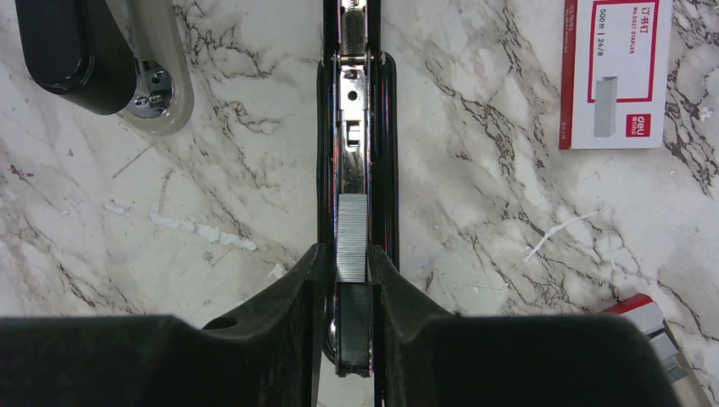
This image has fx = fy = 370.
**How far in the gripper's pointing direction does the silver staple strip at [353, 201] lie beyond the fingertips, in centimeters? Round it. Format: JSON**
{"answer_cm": 2}

